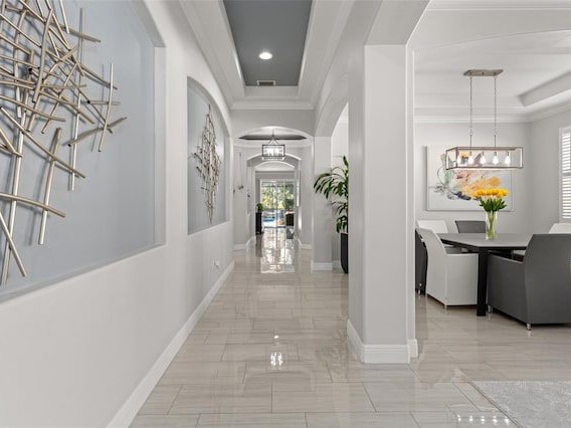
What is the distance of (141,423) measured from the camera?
2.18 meters

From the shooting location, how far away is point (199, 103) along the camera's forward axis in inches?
189

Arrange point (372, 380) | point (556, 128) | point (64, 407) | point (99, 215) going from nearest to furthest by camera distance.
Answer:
point (64, 407) → point (99, 215) → point (372, 380) → point (556, 128)

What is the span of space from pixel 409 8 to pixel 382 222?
4.78 ft

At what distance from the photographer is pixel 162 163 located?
297 centimetres

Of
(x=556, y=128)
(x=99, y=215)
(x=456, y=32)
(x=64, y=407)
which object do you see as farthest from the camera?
(x=556, y=128)

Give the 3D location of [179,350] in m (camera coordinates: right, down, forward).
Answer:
(-0.86, 1.10, 3.29)

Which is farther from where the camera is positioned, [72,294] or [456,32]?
[456,32]

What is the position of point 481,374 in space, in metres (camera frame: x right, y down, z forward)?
(1.36, 1.12, 2.89)

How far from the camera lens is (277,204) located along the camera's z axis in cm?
1929

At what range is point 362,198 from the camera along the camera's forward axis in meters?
3.17

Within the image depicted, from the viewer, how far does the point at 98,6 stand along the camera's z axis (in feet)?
6.78

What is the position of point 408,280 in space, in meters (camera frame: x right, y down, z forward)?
(0.95, 0.52, 3.19)

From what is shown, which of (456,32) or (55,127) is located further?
(456,32)

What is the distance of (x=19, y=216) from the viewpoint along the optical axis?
4.60 ft

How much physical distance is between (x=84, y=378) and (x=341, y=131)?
7.46 meters

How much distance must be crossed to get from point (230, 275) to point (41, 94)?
546cm

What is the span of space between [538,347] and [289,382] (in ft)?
7.28

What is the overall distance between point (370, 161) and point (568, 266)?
2.45m

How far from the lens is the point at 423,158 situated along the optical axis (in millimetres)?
8061

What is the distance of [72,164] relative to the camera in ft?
5.76

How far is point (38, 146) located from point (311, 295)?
14.1ft

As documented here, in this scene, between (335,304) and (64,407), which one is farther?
(335,304)
